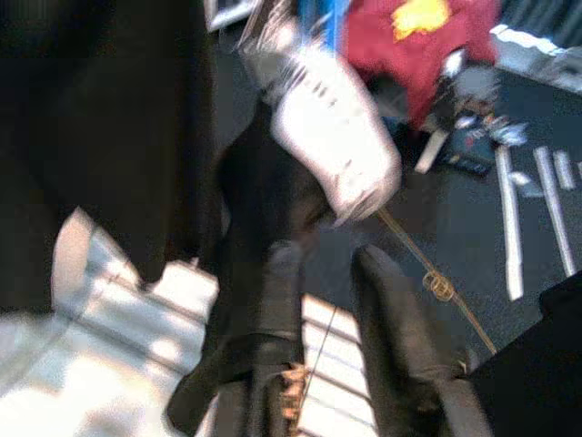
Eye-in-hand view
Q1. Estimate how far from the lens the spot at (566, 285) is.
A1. About 0.512 m

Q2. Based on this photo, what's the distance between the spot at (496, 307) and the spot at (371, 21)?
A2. About 0.953 m

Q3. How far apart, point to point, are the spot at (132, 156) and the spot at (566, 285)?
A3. About 0.600 m

